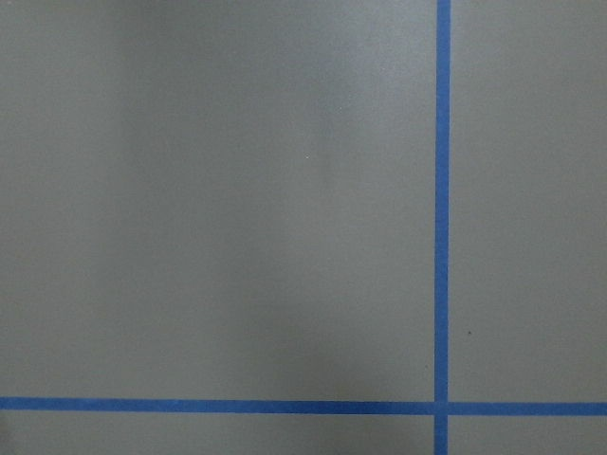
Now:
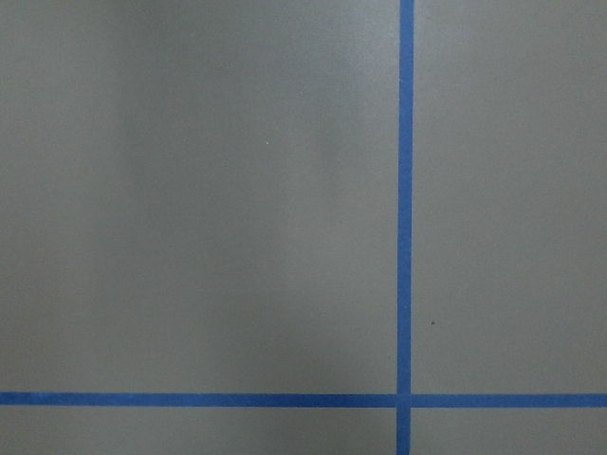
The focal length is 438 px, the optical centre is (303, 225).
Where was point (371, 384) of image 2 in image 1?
[409, 392]
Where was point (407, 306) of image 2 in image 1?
[444, 316]
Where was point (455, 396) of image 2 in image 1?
[492, 405]
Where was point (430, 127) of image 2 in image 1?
[466, 139]
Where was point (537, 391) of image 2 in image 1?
[574, 399]
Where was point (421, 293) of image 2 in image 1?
[458, 303]
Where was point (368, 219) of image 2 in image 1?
[405, 230]
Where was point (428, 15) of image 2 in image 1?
[464, 29]
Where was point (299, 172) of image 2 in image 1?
[337, 184]
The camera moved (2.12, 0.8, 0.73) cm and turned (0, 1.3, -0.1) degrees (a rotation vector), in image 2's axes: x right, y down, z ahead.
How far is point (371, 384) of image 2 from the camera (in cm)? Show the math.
In image 1: (409, 392)
Lens distortion: small
With the camera's turn undone = (409, 392) rotated by (0, -1.3, 0.1) degrees = (398, 391)
Shift in x = 398 - 371 = 27 px
Pixels from centre = 398 - 303 = 95 px
Depth = (focal length * move right - pixels from centre * move ahead) / shift = (438 * 2.12 - 95 * 0.73) / 27 = (928.56 - 69.35) / 27 = 859.21 / 27 = 31.8 cm
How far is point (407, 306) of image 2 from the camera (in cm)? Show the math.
In image 1: (444, 316)
Lens distortion: small
With the camera's turn undone = (444, 316) rotated by (0, -1.3, 0.1) degrees = (433, 316)
Shift in x = 433 - 407 = 26 px
Pixels from centre = 433 - 303 = 130 px
Depth = (focal length * move right - pixels from centre * move ahead) / shift = (438 * 2.12 - 130 * 0.73) / 26 = (928.56 - 94.9) / 26 = 833.66 / 26 = 32.1 cm
